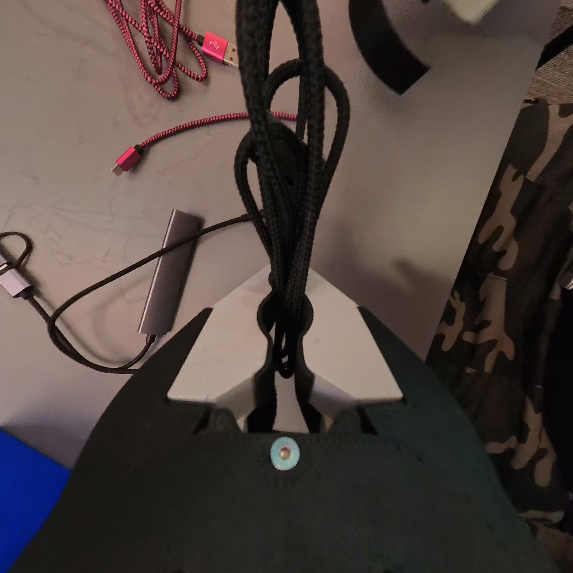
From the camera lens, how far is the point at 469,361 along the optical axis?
0.822 feet

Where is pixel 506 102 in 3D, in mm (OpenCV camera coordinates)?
(193, -161, 211)

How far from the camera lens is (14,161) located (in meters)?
0.19

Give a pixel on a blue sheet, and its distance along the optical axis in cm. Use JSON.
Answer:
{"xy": [28, 477], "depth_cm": 19.6}

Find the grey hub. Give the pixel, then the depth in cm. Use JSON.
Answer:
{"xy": [169, 272], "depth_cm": 19.9}

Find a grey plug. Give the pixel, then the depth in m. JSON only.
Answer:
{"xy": [12, 283], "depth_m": 0.194}

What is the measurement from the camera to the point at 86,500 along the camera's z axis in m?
0.05

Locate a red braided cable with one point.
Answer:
[155, 46]

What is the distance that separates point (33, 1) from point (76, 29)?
3.4 centimetres

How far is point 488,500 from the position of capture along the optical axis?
1.81 inches

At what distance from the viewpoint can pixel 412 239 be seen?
8.63 inches

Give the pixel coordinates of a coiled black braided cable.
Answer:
[288,161]

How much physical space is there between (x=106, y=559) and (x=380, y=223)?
23.3 centimetres

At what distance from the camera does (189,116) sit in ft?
0.65

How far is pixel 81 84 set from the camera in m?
0.19

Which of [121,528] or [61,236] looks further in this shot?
[61,236]

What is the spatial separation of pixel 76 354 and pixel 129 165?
164mm

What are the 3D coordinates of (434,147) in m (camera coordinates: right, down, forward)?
(0.130, -0.122, 0.212)

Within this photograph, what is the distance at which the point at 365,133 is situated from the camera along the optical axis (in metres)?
0.21

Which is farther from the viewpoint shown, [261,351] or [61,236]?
[61,236]

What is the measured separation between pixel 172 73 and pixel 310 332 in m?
0.23
